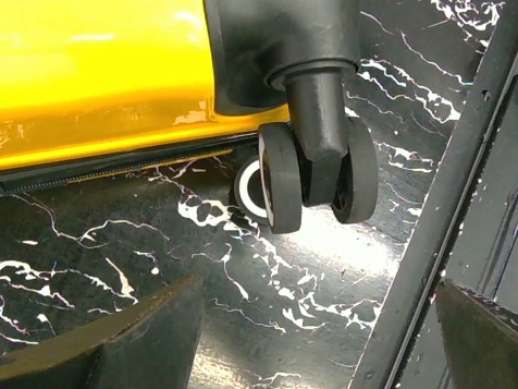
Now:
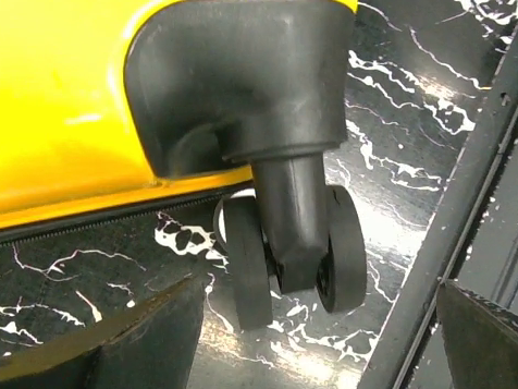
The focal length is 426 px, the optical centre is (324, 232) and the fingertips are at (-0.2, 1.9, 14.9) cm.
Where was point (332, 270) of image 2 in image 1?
[350, 185]
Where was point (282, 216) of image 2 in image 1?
[311, 120]
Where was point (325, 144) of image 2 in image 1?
[345, 61]
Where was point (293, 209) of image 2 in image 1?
[320, 114]
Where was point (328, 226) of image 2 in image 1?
[346, 135]
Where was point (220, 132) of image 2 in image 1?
[264, 57]
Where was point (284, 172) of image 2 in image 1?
[314, 84]
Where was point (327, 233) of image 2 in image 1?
[346, 142]
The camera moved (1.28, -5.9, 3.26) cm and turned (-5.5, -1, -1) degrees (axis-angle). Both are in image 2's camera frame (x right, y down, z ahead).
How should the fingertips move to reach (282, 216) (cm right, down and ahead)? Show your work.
Same point in image 1: (311, 120)
Lens distortion: small
Without the rotation = (311, 120) rotated by (5.5, 1, 1) degrees = (321, 75)
Disparity in y = 75 - 216 = -141 px
Pixels from centre = 75 - 232 = -157 px
Depth = (focal length * move down - pixels from centre * move ahead) / disparity = (426 * (-5.9) - (-157) * 3.26) / (-141) = (-2513.4 - (-511.82)) / (-141) = -2001.58 / (-141) = 14.2 cm
Right of the camera = (x - centre x) * depth / focal length = (282 - 324) * 14.2 / 426 = -1.4 cm
Down from the camera = (y - centre y) * depth / focal length = (216 - 232) * 14.2 / 426 = -0.5 cm
From the fingertips = (right, down, depth) - fingertips = (-1.4, -0.5, 14.2) - (-0.2, 1.9, 14.9) = (-1.2, -2.4, -0.7) cm
Between the fingers? no
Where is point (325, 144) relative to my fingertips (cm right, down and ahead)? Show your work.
Same point in image 1: (345, 61)
Lens distortion: small
Without the rotation = (345, 61) rotated by (5.5, 1, 1) degrees = (357, 12)
Disparity in y = 12 - 144 = -132 px
Pixels from centre = 12 - 232 = -220 px
Depth = (focal length * move down - pixels from centre * move ahead) / disparity = (426 * (-5.9) - (-220) * 3.26) / (-132) = (-2513.4 - (-717.2)) / (-132) = -1796.2 / (-132) = 13.6 cm
Right of the camera = (x - centre x) * depth / focal length = (325 - 324) * 13.6 / 426 = 0.0 cm
Down from the camera = (y - centre y) * depth / focal length = (144 - 232) * 13.6 / 426 = -2.8 cm
From the fingertips = (right, down, depth) - fingertips = (0.0, -2.8, 13.6) - (-0.2, 1.9, 14.9) = (0.2, -4.7, -1.3) cm
Between the fingers? no
